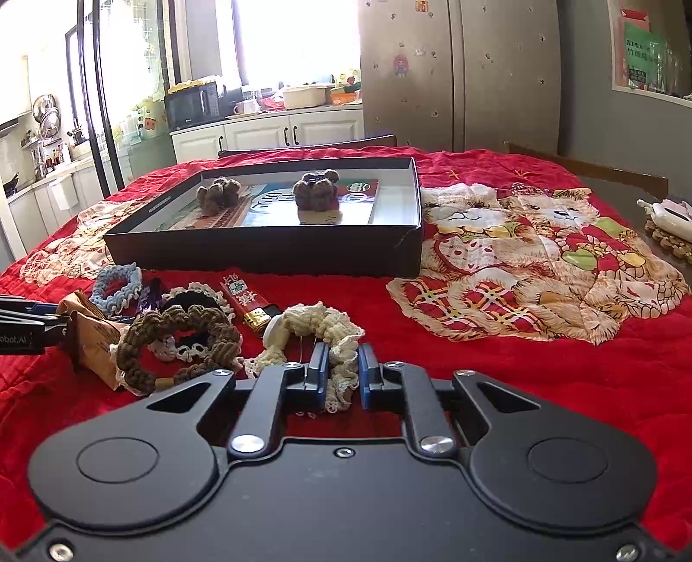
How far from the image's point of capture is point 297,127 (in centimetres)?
172.3

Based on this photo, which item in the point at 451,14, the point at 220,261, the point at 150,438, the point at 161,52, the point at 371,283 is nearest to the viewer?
the point at 150,438

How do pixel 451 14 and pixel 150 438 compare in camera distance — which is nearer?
pixel 150 438

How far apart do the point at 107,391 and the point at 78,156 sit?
3806mm

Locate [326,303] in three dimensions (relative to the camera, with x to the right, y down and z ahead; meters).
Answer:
(-0.011, 0.022, 0.218)

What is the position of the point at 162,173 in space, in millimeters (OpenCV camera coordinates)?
(-427, -232, 649)

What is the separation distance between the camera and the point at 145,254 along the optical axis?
0.27 metres

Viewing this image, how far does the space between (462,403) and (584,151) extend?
1.48m

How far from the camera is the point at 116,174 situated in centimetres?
154.1

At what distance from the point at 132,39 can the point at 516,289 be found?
2.63 m

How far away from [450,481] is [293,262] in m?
0.21

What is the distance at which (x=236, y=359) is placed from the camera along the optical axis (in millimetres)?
166

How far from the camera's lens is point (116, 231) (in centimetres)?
29.4

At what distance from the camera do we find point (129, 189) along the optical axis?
59.0cm

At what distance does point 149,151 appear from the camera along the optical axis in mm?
1812

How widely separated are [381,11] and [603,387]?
4.773 ft

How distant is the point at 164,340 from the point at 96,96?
2.02m

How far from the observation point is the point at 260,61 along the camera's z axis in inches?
75.86

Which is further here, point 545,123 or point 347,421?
point 545,123

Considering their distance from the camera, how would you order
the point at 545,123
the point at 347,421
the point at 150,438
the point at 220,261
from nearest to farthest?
the point at 150,438 < the point at 347,421 < the point at 220,261 < the point at 545,123

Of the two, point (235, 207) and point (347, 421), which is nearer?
point (347, 421)

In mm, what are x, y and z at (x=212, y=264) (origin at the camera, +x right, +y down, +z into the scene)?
(-113, -6, 263)

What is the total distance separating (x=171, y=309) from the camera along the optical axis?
0.580 ft
